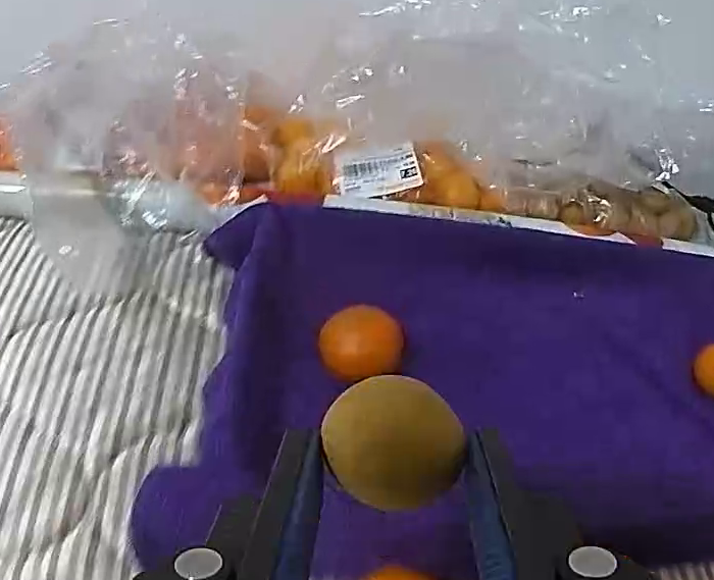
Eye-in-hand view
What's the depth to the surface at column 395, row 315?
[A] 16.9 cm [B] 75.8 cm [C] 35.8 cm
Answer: C
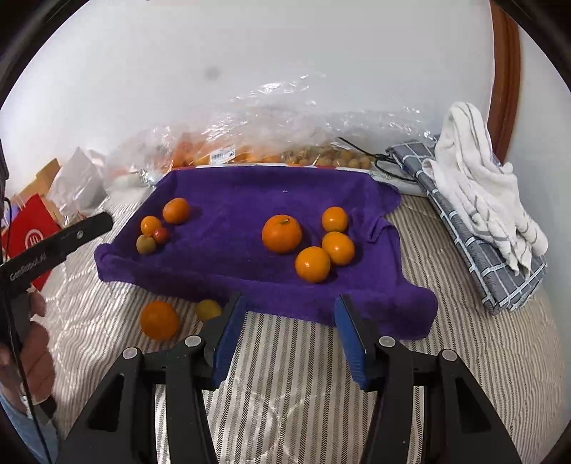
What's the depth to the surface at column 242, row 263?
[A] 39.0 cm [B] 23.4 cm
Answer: B
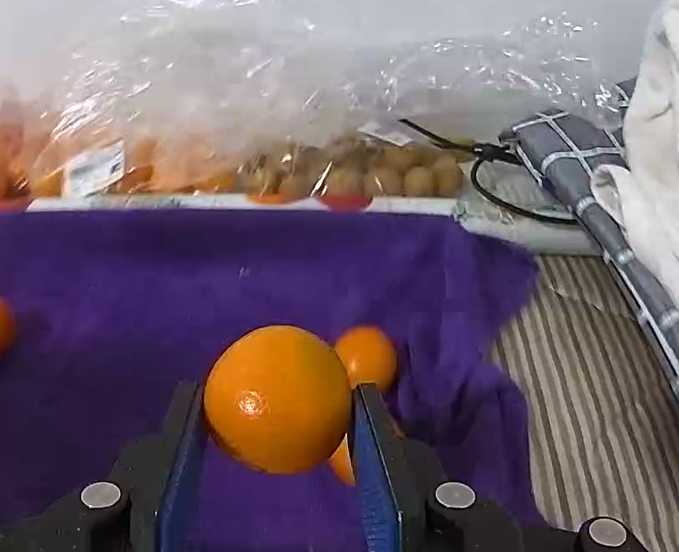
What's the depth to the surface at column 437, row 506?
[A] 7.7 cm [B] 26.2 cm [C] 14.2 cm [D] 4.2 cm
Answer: A
